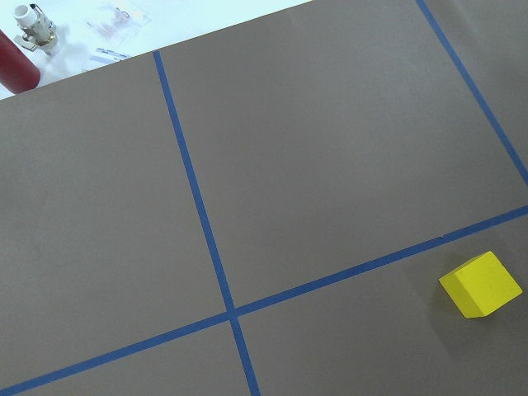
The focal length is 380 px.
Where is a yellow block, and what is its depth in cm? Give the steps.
Position in the image: (482, 284)
Opposite edges: (454, 303), (506, 268)
Span in the image = sqrt((506 - 454)^2 + (303 - 268)^2) = 63 px
Real span: about 6.5 cm
Depth = focal length * real span / span in the image = 380 * 6.5 / 63 = 39.2 cm
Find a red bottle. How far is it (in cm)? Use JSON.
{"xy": [14, 66], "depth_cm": 60.1}
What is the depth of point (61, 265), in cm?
48.1
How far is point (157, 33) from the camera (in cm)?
67.0
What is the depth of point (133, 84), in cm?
56.0
